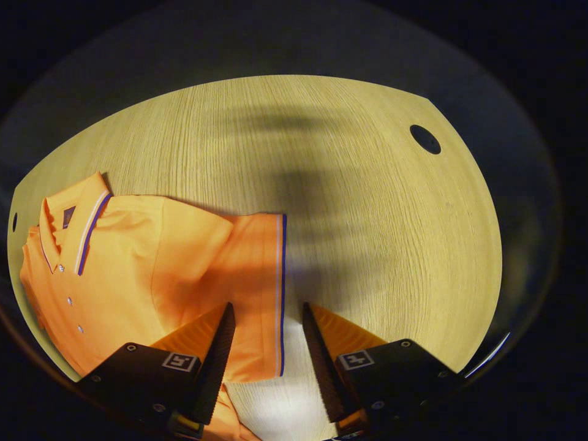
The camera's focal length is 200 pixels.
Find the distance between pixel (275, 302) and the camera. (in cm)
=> Looks like 13.0 centimeters.
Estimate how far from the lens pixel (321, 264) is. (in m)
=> 0.144 meters from the camera.
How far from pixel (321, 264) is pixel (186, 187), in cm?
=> Roughly 13.0 centimeters in a straight line.
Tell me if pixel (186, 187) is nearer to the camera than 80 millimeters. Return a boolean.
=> false
